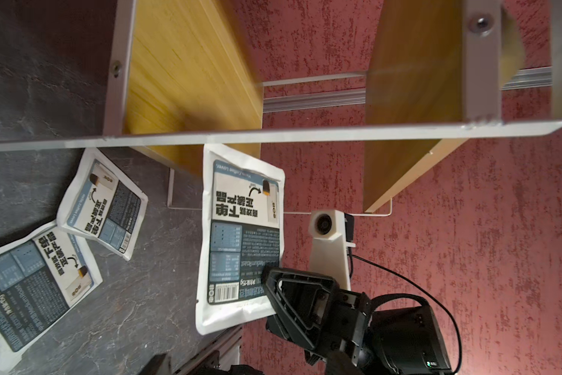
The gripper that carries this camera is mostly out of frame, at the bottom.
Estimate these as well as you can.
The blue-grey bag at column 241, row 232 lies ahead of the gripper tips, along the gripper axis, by 12 centimeters.
